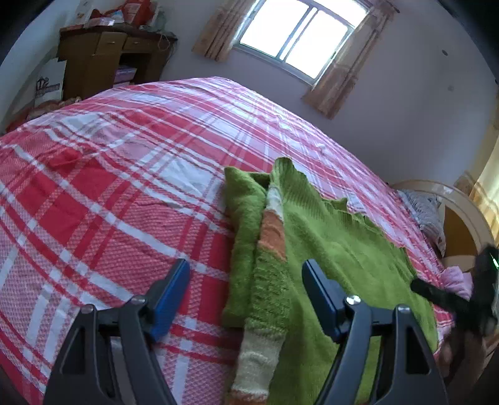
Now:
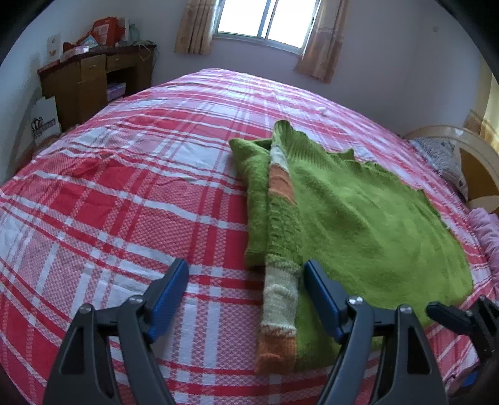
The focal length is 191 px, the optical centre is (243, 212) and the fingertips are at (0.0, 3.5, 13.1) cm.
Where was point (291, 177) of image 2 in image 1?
[284, 226]
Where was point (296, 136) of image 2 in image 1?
[296, 177]
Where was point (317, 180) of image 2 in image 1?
[310, 233]
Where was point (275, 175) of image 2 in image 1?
[268, 224]
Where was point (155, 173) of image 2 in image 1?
[137, 189]
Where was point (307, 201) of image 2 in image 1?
[297, 255]
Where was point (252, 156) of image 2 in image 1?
[247, 194]
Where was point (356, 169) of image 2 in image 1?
[347, 222]
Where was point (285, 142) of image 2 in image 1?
[284, 183]
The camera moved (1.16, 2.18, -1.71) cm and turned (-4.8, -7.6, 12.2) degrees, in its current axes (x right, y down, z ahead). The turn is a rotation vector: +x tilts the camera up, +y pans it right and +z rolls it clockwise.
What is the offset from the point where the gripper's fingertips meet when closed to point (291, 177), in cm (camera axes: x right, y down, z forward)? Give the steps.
In image 1: (284, 226)
Lens distortion: too large to triangulate
Depth by eye ~ 17.7 cm
Right of the camera = (x - centre x) * depth / focal length = (291 - 243) * 17.7 / 191 = 4.4 cm
Down from the camera = (y - centre y) * depth / focal length = (177 - 212) * 17.7 / 191 = -3.2 cm
Offset = (right, down, depth) - fingertips = (4.4, -3.2, 17.7) - (0.0, 3.5, 13.1) = (4.4, -6.7, 4.6) cm
Between the fingers? no
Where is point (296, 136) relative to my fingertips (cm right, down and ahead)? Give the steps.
In image 1: (296, 177)
Lens distortion: too large to triangulate
Depth by eye ~ 23.1 cm
Right of the camera ~ 7.0 cm
Down from the camera ~ -10.0 cm
Offset = (right, down, depth) - fingertips = (7.0, -10.0, 23.1) - (0.0, 3.5, 13.1) = (7.0, -13.5, 10.0) cm
Between the fingers? no
